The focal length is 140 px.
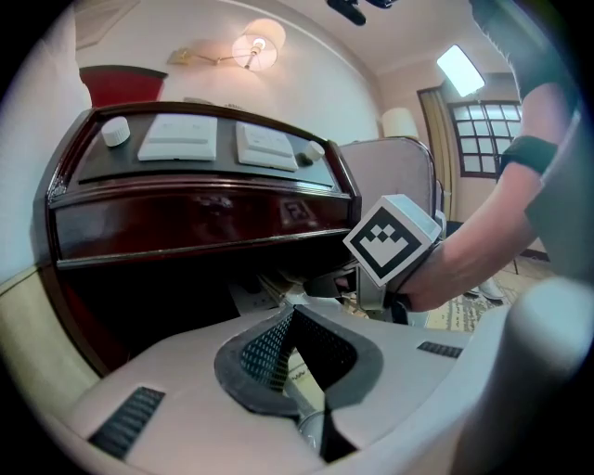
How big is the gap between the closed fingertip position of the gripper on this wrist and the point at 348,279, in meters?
0.095

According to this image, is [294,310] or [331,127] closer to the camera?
[294,310]

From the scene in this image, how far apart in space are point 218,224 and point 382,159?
63.5 cm

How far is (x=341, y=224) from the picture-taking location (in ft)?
0.845

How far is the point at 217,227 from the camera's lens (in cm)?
14.0

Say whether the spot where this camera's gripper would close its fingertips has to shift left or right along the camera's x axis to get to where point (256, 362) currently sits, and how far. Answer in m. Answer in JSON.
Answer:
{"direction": "left", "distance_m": 0.027}

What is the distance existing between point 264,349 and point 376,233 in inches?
5.38

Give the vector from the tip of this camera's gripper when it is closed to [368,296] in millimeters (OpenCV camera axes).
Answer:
(78, 19, 35)

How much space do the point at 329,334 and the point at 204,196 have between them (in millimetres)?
157

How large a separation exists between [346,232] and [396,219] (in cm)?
14.9

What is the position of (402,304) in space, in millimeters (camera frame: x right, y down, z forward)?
(129, 85, 133)

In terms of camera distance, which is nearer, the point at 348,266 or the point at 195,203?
the point at 195,203

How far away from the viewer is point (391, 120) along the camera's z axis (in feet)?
3.970

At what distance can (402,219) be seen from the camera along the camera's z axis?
11.3 cm

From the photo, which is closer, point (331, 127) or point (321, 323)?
point (321, 323)

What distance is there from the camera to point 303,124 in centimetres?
77.6

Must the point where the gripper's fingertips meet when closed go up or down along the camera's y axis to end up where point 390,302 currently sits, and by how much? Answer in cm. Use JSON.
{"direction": "down", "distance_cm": 2.9}

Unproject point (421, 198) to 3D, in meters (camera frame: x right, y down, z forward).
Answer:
(0.445, -0.121, 0.382)

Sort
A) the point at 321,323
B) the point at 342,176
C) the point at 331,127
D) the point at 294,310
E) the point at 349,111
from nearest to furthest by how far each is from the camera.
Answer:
the point at 321,323, the point at 294,310, the point at 342,176, the point at 331,127, the point at 349,111

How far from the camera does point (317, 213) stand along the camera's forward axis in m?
0.220

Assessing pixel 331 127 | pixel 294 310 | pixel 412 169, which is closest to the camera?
pixel 294 310

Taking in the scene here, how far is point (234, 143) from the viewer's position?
6.33 inches

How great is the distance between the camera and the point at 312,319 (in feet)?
0.260

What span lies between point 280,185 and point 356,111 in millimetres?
1673

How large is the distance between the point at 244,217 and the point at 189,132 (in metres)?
0.128

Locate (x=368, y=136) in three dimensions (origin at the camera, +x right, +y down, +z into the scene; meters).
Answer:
(0.824, -1.076, 1.270)

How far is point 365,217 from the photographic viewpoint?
0.139 m
